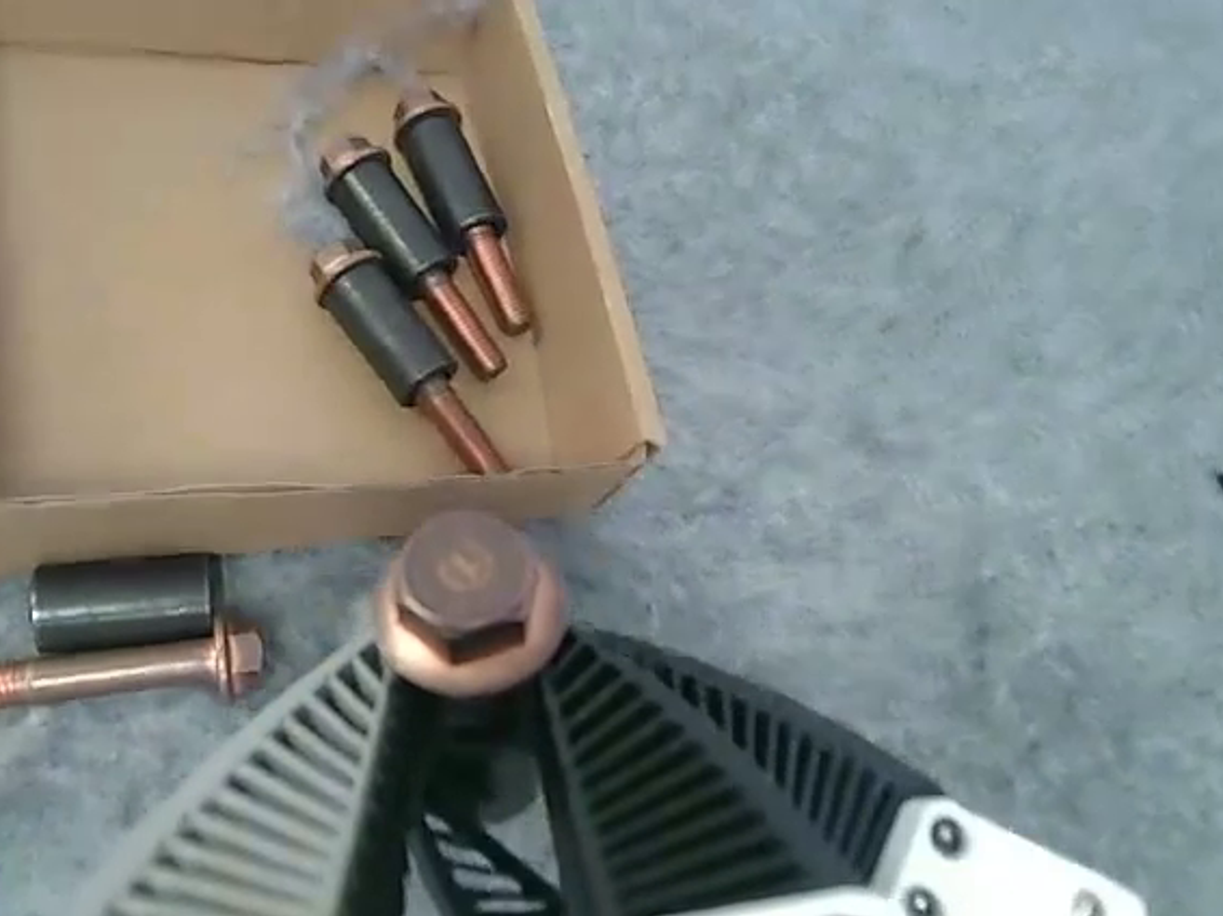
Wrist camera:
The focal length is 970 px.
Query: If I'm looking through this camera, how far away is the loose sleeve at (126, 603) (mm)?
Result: 199 mm
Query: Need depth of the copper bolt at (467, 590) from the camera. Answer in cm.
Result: 11.3 cm
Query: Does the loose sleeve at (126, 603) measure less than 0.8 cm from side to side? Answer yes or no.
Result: no
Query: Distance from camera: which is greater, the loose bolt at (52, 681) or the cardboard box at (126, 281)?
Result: the cardboard box
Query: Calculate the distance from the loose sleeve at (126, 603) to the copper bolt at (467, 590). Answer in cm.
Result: 11.6 cm
